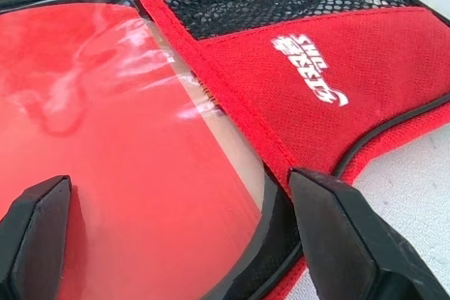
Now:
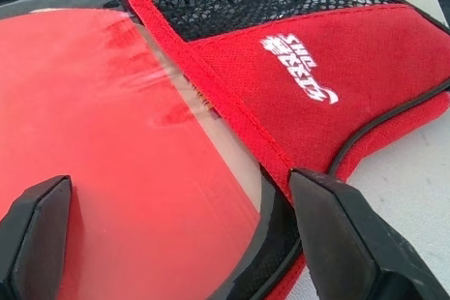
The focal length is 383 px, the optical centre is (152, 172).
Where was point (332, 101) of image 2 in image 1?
[342, 103]
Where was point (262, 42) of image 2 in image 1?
[273, 41]
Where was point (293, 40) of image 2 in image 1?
[305, 40]
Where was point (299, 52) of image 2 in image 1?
[310, 53]
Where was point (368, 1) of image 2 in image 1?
[384, 3]
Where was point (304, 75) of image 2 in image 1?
[314, 77]
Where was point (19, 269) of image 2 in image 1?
on the gripper
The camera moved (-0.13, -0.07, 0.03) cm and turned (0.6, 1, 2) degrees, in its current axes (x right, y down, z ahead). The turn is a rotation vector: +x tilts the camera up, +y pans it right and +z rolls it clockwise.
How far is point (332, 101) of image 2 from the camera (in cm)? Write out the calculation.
Same point in image 1: (342, 103)
Lens distortion: small
With the camera's turn undone = (342, 103) rotated by (-0.6, -1, -2) degrees = (331, 101)
Shift in x = 331 - 332 = -1 px, too small to triangulate
Depth by eye: about 14.5 cm
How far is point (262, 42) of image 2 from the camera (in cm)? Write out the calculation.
Same point in image 1: (273, 41)
Lens distortion: small
With the camera's turn undone = (273, 41) rotated by (-0.6, -1, -2) degrees = (261, 42)
Shift in x = 261 - 262 = -1 px, too small to triangulate
Depth by eye: about 15.8 cm
